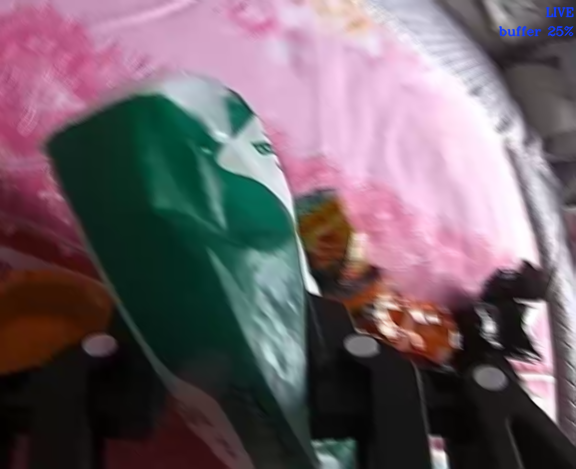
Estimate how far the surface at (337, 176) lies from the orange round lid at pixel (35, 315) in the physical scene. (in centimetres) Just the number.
20.3
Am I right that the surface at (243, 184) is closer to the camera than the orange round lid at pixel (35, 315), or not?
yep
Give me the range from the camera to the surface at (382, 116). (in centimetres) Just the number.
35.5
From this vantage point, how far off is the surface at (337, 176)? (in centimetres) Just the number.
27.9
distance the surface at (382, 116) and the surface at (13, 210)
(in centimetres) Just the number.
29.8
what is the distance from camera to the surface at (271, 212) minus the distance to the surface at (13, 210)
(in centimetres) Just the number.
-5.8
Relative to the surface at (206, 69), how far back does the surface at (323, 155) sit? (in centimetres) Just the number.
3.8
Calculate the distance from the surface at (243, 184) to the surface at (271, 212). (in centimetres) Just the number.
0.8
